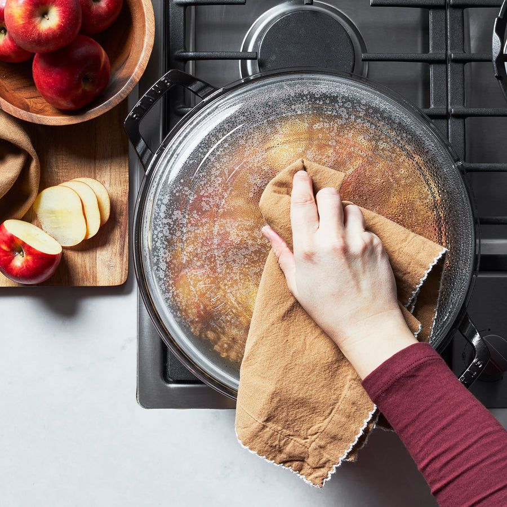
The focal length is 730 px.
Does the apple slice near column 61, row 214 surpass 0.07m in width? No
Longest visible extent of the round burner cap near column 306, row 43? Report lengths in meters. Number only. 0.092
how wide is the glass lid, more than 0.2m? Yes
